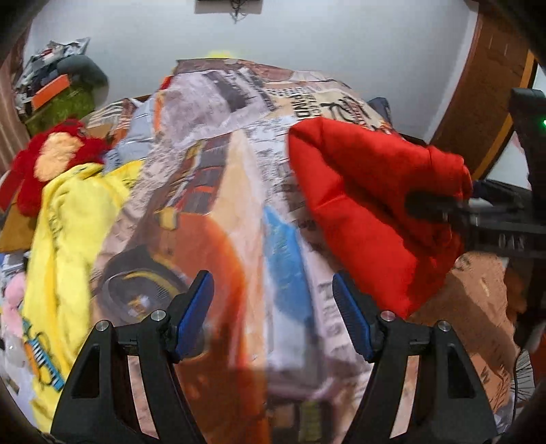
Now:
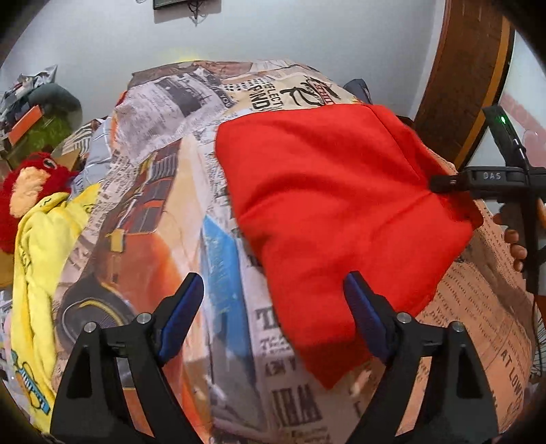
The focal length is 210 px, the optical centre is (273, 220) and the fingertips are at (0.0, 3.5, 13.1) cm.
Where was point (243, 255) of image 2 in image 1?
[304, 242]
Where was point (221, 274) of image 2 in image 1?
[284, 257]
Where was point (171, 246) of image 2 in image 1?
[228, 229]
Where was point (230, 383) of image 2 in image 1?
[289, 349]
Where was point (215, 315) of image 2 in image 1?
[277, 290]
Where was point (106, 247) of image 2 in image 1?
[156, 223]
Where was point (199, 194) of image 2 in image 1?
[253, 187]
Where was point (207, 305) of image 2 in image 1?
[268, 281]
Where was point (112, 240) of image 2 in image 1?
[163, 217]
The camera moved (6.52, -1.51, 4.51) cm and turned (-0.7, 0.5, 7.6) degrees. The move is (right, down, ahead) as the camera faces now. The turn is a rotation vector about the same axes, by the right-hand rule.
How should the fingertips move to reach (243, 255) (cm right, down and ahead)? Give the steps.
In image 1: (304, 242)
Lens distortion: small
Without the rotation = (304, 242) rotated by (0.7, -0.5, -7.6) degrees = (305, 235)
Parallax in x = 305 - 243 = 62 px
Pixels from centre = 305 - 273 = 32 px
Depth = (focal length * move right - pixels from centre * move ahead) / parallax = (210 * 6.52 - 32 * 4.51) / 62 = (1369.2 - 144.32) / 62 = 1224.88 / 62 = 19.8 cm
Right of the camera = (x - centre x) * depth / focal length = (243 - 273) * 19.8 / 210 = -2.8 cm
Down from the camera = (y - centre y) * depth / focal length = (255 - 220) * 19.8 / 210 = 3.3 cm
From the fingertips = (right, down, depth) - fingertips = (-2.8, 3.3, 19.8) - (0.0, 3.5, 13.1) = (-2.8, -0.2, 6.7) cm
Between the fingers? no
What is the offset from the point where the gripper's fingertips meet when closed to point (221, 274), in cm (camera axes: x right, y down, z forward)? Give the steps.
In image 1: (284, 257)
Lens distortion: small
Without the rotation = (284, 257) rotated by (0.7, -0.5, -7.6) degrees = (287, 253)
Parallax in x = 287 - 221 = 66 px
Pixels from centre = 287 - 273 = 14 px
Depth = (focal length * move right - pixels from centre * move ahead) / parallax = (210 * 6.52 - 14 * 4.51) / 66 = (1369.2 - 63.14) / 66 = 1306.06 / 66 = 19.8 cm
Right of the camera: about -5.1 cm
Down from the camera: about 5.4 cm
From the fingertips = (right, down, depth) - fingertips = (-5.1, 5.4, 19.8) - (0.0, 3.5, 13.1) = (-5.1, 1.9, 6.7) cm
Between the fingers? no
